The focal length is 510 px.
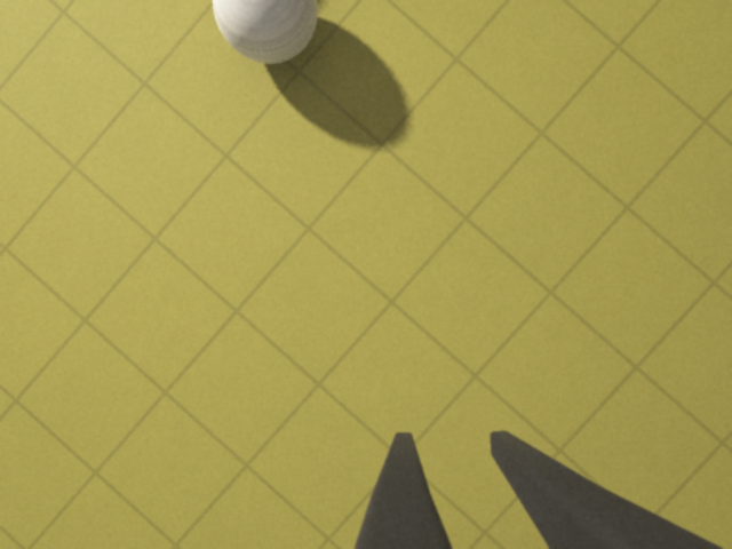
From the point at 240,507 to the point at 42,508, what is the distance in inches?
3.75

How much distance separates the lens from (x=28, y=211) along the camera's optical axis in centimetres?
23.9

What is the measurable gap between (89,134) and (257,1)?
0.106 meters

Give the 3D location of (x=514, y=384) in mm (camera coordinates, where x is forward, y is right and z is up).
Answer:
(231, 68, -50)

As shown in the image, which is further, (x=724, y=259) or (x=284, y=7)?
(x=724, y=259)

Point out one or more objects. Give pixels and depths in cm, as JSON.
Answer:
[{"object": "ball", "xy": [267, 26], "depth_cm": 19.7}]

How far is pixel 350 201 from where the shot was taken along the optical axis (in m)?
0.233

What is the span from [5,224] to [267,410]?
0.152 metres

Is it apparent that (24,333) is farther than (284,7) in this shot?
Yes

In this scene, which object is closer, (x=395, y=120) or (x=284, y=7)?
(x=284, y=7)

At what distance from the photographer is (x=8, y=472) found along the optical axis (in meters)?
0.241

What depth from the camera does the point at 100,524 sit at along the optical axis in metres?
0.240

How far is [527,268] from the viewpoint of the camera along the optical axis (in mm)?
230

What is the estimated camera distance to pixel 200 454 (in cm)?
23.7

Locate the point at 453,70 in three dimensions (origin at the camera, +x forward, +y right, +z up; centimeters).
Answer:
(23.0, 4.0, 9.3)

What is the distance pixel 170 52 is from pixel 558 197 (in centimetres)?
19.1

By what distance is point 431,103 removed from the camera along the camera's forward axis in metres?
0.231

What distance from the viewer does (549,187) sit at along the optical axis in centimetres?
22.9
